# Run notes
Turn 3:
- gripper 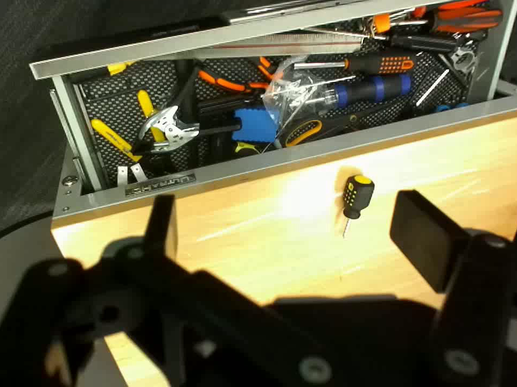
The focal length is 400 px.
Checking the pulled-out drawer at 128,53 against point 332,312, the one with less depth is point 332,312.
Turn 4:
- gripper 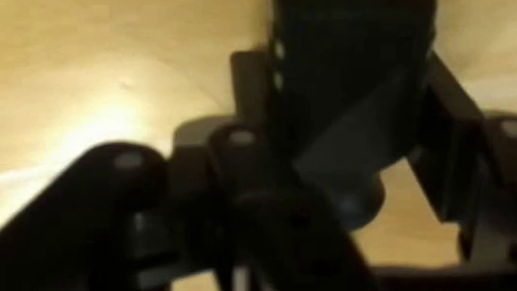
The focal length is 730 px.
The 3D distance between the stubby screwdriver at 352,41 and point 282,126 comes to 22mm.
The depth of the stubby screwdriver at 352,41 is 133mm.
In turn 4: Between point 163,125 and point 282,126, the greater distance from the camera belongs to point 163,125.
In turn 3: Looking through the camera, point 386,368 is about 78mm away.
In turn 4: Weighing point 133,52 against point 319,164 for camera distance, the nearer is point 319,164.
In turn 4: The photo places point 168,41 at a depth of 176mm.
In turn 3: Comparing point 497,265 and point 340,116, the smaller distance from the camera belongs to point 497,265.
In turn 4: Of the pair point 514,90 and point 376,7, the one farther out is point 514,90.
